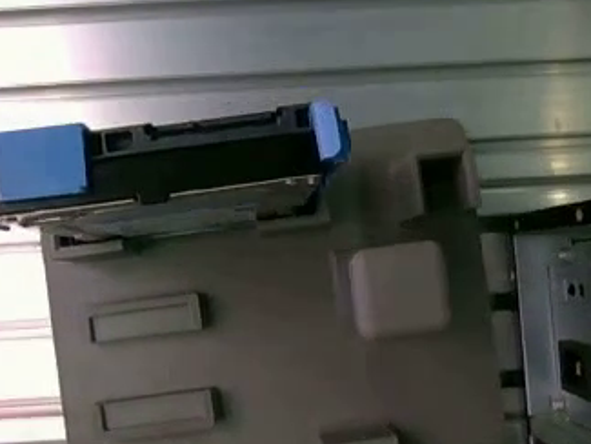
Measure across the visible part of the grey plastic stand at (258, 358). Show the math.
Real size ≈ 21.6 cm
Edge pixels: (62, 384), (493, 327)
Size in pixels = √((493 − 62)² + (384 − 327)²) = 435 px
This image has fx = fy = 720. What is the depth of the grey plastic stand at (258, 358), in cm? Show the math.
Distance = focal length × real size ÷ size in pixels = 720 × 21.6 ÷ 435 = 35.8 cm
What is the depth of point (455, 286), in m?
0.361
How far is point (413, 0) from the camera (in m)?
0.371
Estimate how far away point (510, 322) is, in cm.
36.7
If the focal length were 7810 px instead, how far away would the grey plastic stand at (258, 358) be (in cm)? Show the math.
Distance = focal length × real size ÷ size in pixels = 7810 × 21.6 ÷ 435 = 387.8 cm
